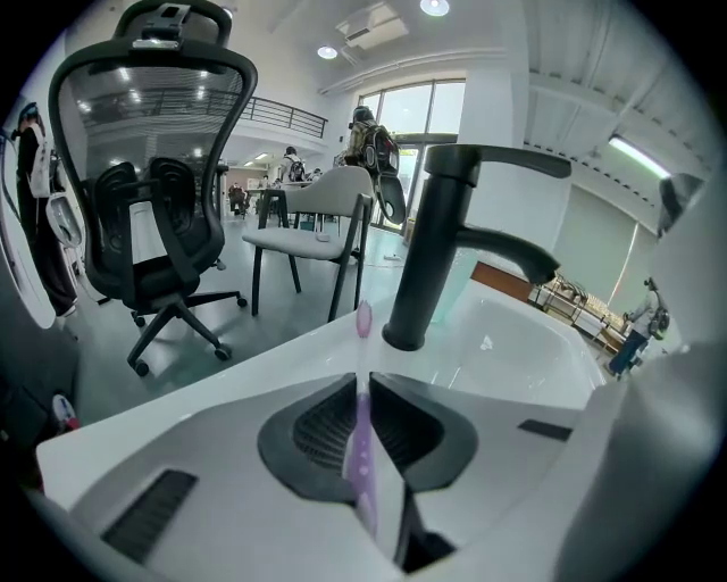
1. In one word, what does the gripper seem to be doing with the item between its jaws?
Grasping
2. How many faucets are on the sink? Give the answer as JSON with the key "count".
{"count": 1}
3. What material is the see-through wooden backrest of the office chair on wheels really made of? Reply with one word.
Mesh
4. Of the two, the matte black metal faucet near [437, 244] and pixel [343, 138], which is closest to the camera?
The matte black metal faucet near [437, 244]
